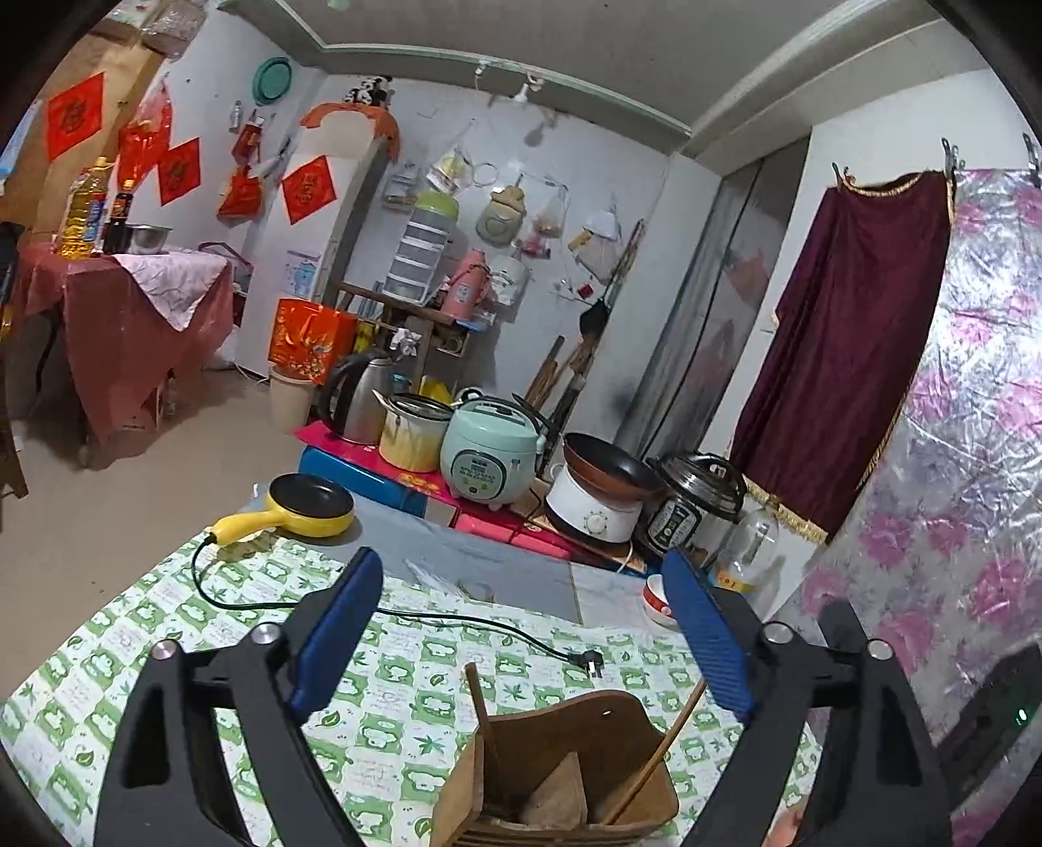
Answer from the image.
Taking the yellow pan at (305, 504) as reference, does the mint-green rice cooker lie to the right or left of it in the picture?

right

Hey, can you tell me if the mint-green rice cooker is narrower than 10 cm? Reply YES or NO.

NO

